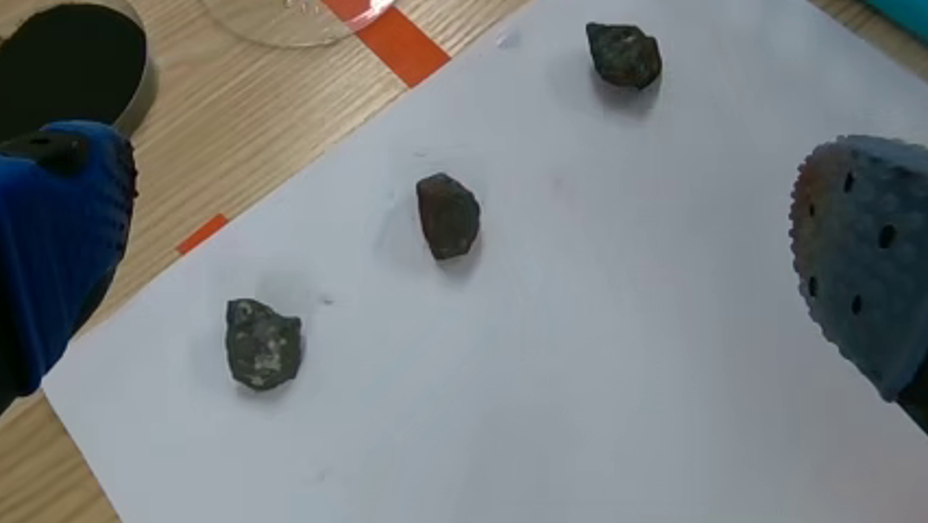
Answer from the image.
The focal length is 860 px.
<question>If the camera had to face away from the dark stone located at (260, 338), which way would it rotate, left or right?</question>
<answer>Right</answer>
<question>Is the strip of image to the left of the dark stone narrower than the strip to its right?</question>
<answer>Yes</answer>
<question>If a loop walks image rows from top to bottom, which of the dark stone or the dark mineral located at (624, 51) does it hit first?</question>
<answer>The dark mineral</answer>
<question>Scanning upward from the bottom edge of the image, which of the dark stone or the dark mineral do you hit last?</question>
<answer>The dark mineral</answer>
